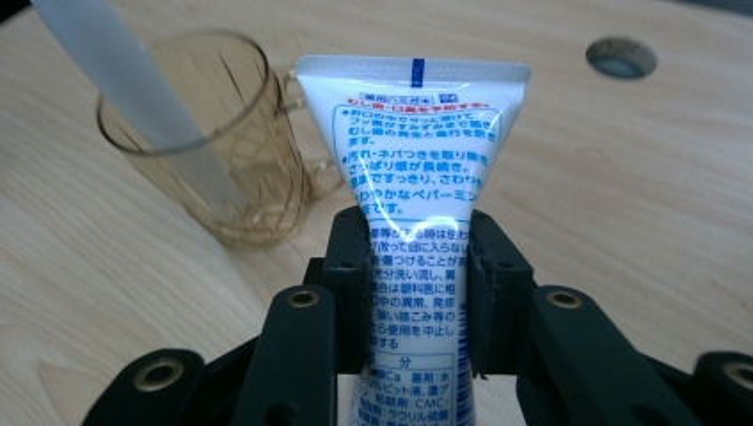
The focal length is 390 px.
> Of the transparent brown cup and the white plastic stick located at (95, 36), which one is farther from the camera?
the transparent brown cup
